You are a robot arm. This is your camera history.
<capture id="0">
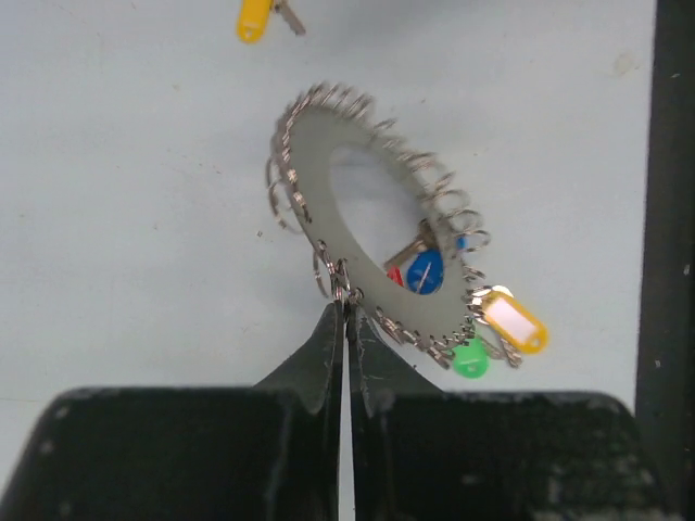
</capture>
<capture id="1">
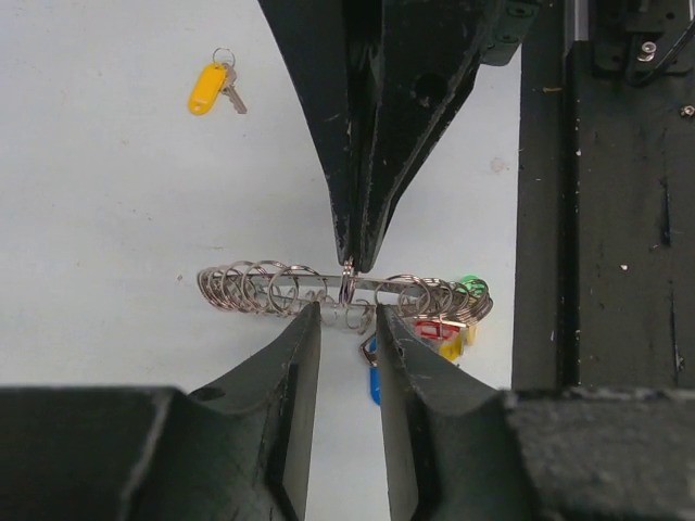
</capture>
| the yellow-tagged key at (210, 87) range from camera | 36 centimeters |
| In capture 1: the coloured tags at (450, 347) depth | 29 centimeters |
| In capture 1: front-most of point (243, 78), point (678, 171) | point (678, 171) |
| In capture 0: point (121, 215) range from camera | 33 centimeters |
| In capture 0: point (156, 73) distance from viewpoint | 33 centimeters |
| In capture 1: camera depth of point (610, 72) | 32 centimeters |
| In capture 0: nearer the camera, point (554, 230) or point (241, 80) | point (554, 230) |
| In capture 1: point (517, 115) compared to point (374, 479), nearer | point (374, 479) |
